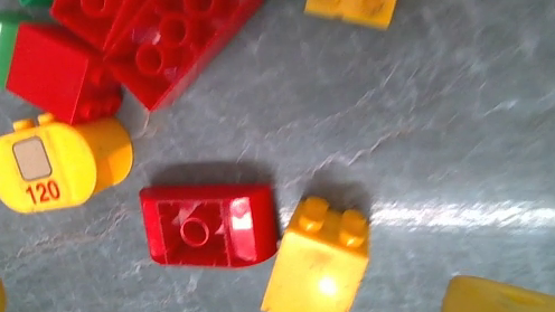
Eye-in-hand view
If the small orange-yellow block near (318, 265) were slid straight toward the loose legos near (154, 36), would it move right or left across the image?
left
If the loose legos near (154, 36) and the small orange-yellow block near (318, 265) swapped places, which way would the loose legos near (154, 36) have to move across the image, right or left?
right
